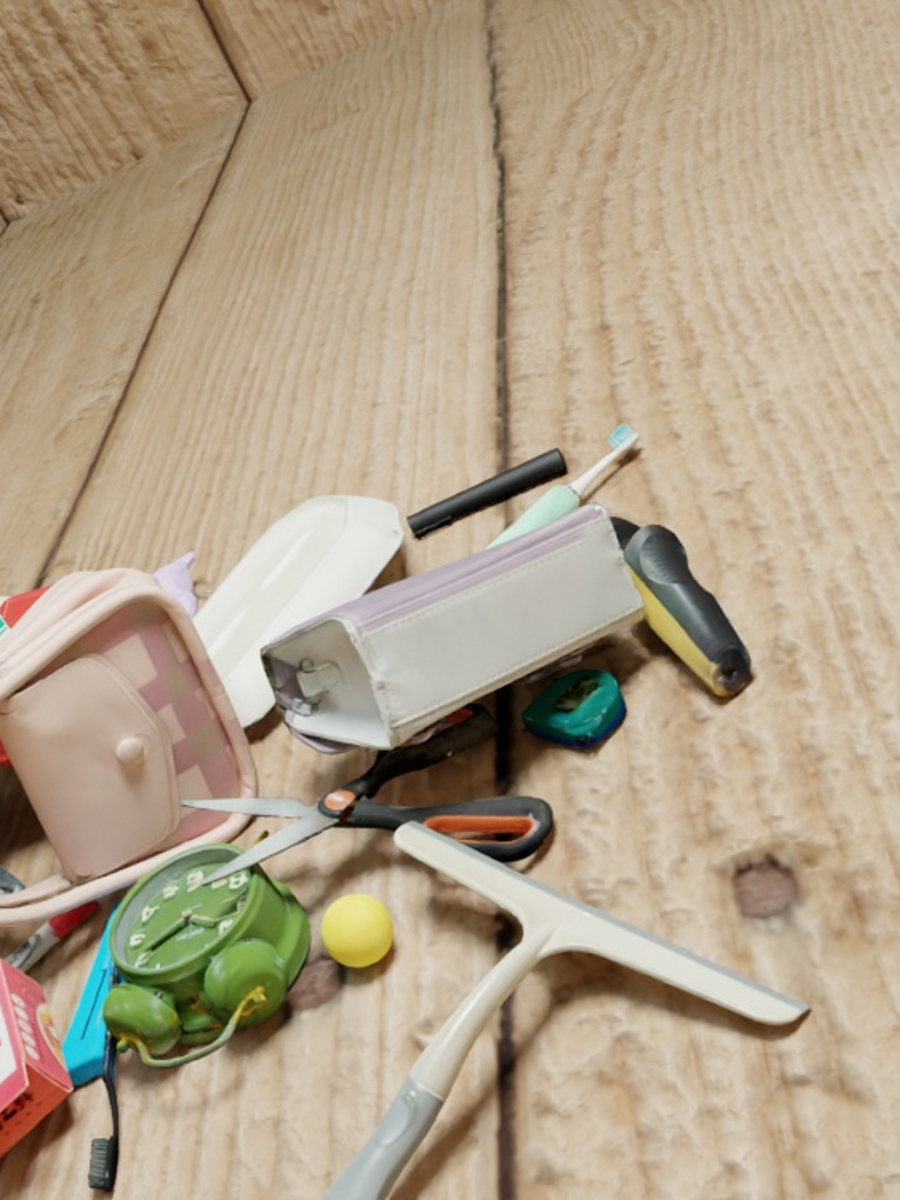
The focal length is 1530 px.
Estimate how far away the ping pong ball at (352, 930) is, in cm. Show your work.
Edge pixels: (356, 893), (356, 968)
True size across the view ≈ 4.2 cm
Size in the image = 968 − 893 = 75 px
Distance from the camera = focal length × true size / size in the image = 1530 × 4.2 / 75 = 85.7 cm
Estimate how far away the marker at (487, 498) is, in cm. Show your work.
Edge pixels: (409, 528), (564, 459)
True size across the view ≈ 13.3 cm
Size in the image = √((564 − 409)² + (528 − 459)²) = 170 px
Distance from the camera = focal length × true size / size in the image = 1530 × 13.3 / 170 = 119.7 cm
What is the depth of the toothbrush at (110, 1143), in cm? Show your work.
Edge pixels: (114, 1040), (101, 1194)
True size across the view ≈ 9.0 cm
Size in the image = √((114 − 101)² + (1194 − 1040)²) = 155 px
Distance from the camera = focal length × true size / size in the image = 1530 × 9.0 / 155 = 88.8 cm
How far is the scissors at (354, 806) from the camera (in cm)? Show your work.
Edge pixels: (186, 804), (476, 706)
True size across the view ≈ 18.3 cm
Size in the image = √((476 − 186)² + (804 − 706)²) = 306 px
Distance from the camera = focal length × true size / size in the image = 1530 × 18.3 / 306 = 91.5 cm
